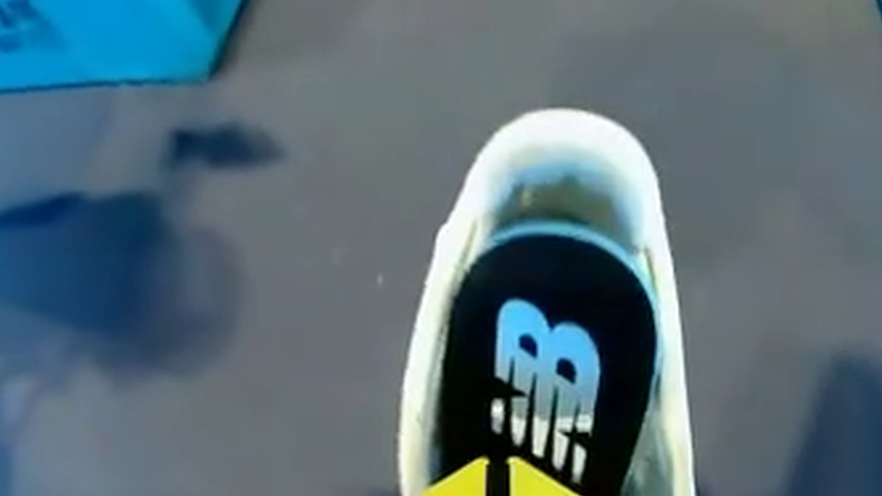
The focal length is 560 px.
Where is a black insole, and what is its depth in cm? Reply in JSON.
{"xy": [547, 381], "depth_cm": 14.3}
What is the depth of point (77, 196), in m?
0.246
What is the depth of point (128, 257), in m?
0.238
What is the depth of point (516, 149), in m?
0.133
